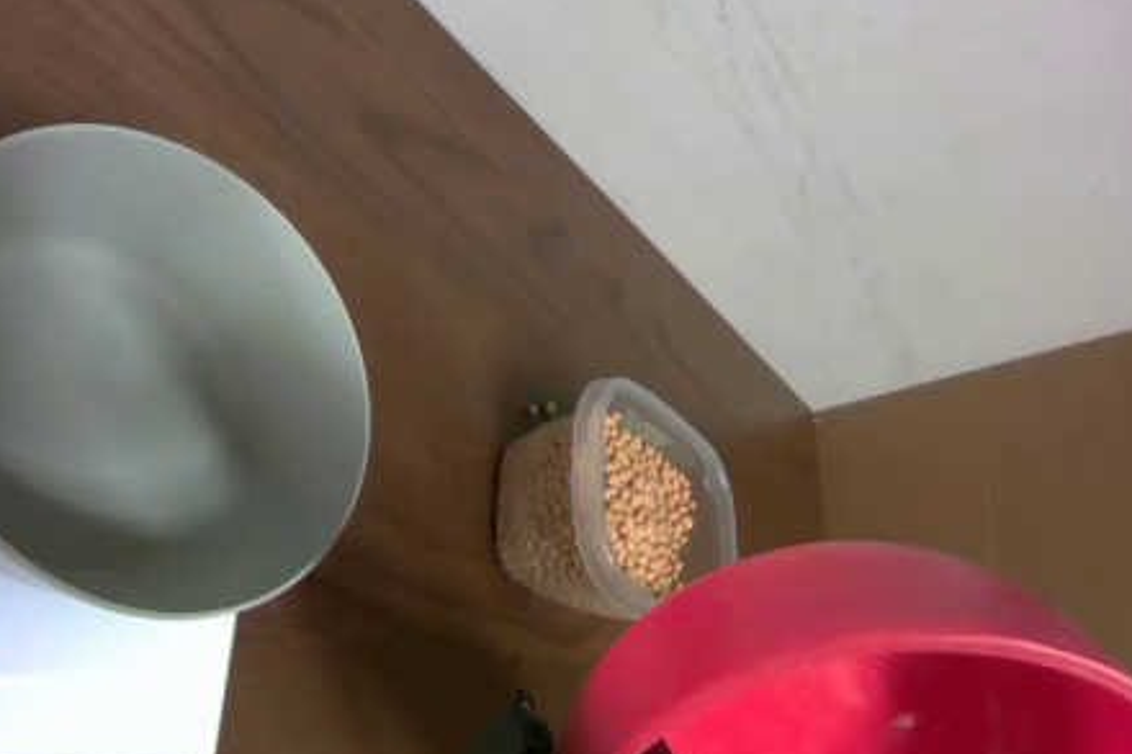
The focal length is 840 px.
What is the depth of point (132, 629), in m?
0.235
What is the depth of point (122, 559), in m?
0.219
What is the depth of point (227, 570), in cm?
21.9
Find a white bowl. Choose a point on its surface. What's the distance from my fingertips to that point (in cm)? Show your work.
Where the fingertips would meet: pixel (567, 749), depth ≈ 9.5 cm
White bowl: pixel (137, 384), depth ≈ 23.6 cm
Ahead = object depth − fingertip depth = 23.6 − 9.5 = 14.1 cm
Right of the fingertips ≈ -12.3 cm
Down from the fingertips ≈ -5.3 cm
Distance = √(ahead² + right² + down²) = √(14.1² + (-12.3)² + (-5.3)²) = 19.4 cm
